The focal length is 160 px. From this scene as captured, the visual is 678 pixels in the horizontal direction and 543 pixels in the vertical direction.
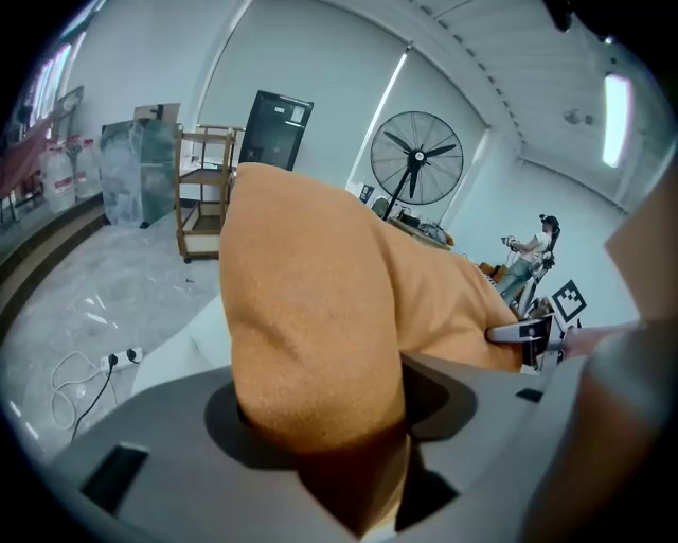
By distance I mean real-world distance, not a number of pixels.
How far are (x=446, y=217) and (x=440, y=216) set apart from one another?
11.0 cm

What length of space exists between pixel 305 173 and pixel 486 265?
2948 mm

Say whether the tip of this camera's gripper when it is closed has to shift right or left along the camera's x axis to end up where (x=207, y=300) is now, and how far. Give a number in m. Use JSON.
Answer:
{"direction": "left", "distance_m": 0.653}

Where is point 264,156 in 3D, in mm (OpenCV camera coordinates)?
(-511, -803, 889)

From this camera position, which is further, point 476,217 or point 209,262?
point 476,217

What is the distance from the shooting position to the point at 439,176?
1.09 metres

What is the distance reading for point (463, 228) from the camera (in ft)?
7.75

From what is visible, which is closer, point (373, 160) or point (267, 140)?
point (267, 140)

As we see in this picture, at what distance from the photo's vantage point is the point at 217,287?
2.379 ft

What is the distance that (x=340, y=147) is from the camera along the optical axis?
148.2 cm

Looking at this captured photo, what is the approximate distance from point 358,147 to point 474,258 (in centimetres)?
287.6

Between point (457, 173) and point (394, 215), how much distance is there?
0.94m

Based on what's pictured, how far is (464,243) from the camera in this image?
2595 mm

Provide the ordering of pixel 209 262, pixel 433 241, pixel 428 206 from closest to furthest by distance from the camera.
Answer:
pixel 209 262 < pixel 433 241 < pixel 428 206

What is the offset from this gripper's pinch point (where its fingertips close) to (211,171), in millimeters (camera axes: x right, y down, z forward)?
(-905, -775, 719)

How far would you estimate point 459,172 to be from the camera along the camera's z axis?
100.7cm

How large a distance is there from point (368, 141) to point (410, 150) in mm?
686

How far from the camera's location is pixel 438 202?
7.208 feet

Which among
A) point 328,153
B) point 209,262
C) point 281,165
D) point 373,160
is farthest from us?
point 328,153

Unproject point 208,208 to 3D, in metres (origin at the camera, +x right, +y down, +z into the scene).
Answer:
(-1.121, -0.562, 1.088)

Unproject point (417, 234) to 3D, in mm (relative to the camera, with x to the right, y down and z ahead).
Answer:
(833, -413, 1568)

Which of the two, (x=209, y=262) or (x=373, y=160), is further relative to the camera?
(x=373, y=160)

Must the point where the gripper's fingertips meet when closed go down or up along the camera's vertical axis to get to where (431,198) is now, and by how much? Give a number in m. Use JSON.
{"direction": "up", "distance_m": 0.697}

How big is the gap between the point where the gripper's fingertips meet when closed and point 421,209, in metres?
2.68

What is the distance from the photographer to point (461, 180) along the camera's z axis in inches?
79.55

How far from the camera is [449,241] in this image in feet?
6.30

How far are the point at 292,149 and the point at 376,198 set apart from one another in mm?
1227
